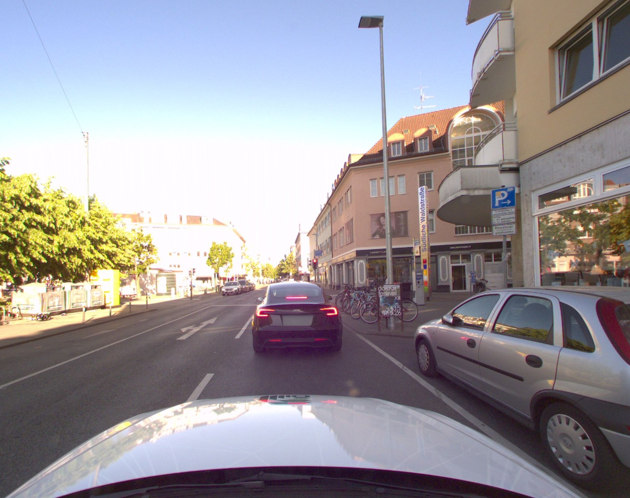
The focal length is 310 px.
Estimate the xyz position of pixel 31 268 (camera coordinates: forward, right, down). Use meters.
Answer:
(14.22, -14.40, 0.93)

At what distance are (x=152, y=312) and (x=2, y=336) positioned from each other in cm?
770

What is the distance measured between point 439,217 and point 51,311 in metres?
17.7

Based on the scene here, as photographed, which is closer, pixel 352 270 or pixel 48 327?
pixel 48 327

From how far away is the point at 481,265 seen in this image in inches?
1004

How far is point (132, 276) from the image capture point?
120 feet

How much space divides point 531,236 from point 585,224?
4.63ft

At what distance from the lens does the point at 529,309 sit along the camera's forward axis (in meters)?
3.11

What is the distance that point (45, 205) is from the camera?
548 inches

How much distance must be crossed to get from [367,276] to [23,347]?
23.8m

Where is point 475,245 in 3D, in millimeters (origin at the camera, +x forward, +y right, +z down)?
(25742, 12156, -151)

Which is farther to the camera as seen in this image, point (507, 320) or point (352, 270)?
point (352, 270)

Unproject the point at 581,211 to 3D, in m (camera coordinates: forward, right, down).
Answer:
(9.19, 6.92, -0.91)

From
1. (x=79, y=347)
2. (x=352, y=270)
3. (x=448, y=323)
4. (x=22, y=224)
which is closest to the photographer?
(x=448, y=323)

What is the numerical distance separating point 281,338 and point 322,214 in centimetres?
4172

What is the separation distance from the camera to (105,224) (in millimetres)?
19376

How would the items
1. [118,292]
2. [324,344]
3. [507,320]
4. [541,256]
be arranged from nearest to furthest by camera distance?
[507,320] < [324,344] < [541,256] < [118,292]

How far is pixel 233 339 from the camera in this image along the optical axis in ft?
24.7

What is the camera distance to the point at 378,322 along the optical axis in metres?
10.2

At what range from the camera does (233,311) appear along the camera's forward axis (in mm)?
14563

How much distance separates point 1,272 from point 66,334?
214 inches

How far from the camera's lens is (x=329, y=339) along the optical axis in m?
5.77

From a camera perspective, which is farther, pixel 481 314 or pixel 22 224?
pixel 22 224
